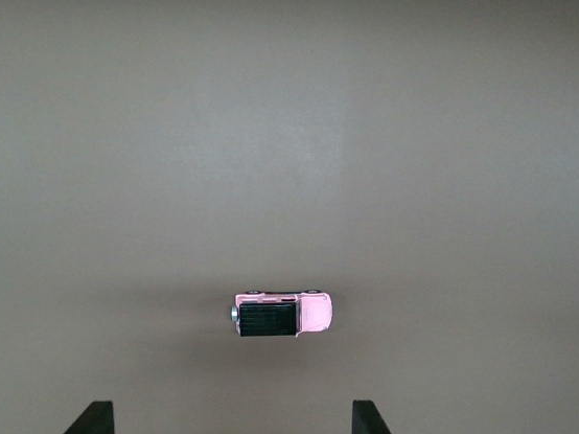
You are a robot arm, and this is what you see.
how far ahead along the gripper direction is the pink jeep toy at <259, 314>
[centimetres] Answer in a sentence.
Ignoring sideways offset, the pink jeep toy at <259, 314> is ahead of the fingertips along the tool axis by 33.5cm.
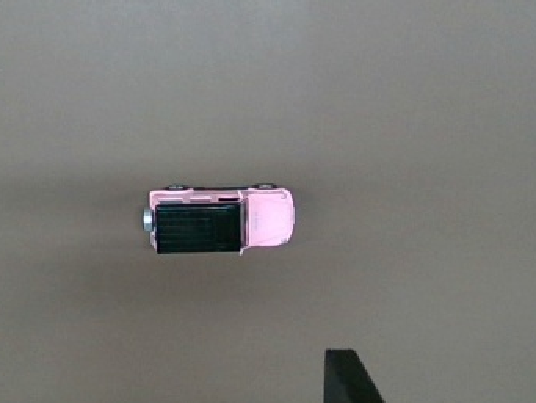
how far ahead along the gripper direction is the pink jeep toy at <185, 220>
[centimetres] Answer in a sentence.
Ignoring sideways offset, the pink jeep toy at <185, 220> is ahead of the fingertips along the tool axis by 33.5cm.
